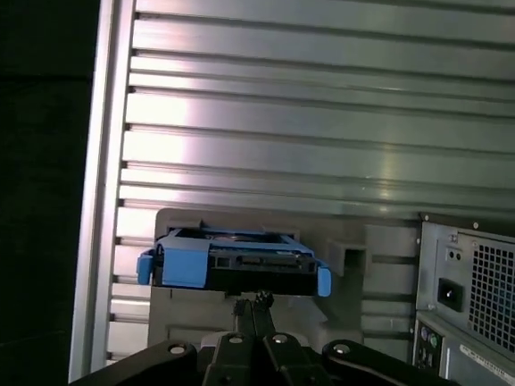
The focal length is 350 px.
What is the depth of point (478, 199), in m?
0.373
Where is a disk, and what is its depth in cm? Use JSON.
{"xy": [234, 265], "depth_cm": 21.3}
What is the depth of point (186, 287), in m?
0.209
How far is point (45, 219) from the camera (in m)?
1.097
